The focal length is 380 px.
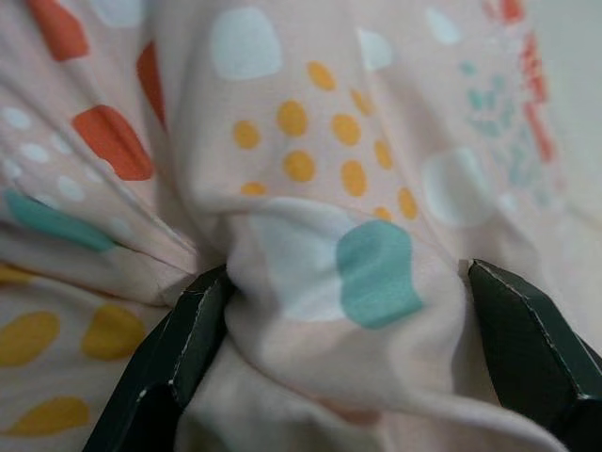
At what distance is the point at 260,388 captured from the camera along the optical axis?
0.234 ft

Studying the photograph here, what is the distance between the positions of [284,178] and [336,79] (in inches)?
1.21

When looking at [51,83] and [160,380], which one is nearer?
[160,380]

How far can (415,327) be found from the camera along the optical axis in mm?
77

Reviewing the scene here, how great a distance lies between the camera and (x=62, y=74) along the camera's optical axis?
90 mm

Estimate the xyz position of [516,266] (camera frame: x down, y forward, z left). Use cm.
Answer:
(1.2, 11.0, -6.1)

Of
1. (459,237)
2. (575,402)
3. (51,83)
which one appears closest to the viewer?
(575,402)

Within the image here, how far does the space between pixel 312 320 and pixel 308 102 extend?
4.9 centimetres

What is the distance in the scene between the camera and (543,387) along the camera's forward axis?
0.235 ft

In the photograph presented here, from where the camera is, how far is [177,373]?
2.62 inches

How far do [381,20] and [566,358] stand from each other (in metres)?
0.107

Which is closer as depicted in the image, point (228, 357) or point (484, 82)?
point (228, 357)

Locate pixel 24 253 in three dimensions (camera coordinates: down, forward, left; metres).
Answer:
(0.006, 0.085, 0.063)

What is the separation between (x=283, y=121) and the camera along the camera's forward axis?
0.286 feet

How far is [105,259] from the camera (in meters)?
0.089

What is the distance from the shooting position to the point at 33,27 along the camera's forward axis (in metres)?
0.089

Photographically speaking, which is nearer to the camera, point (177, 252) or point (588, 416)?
point (588, 416)

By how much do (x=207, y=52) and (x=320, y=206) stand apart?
0.044 m

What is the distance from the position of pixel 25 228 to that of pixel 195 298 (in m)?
0.042

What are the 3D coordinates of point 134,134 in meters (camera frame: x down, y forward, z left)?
(-0.023, 0.094, 0.042)

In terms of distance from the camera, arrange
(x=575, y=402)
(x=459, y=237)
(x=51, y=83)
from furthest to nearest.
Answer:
(x=459, y=237)
(x=51, y=83)
(x=575, y=402)

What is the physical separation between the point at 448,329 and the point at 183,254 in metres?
0.064

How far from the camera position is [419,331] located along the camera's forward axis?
0.252ft
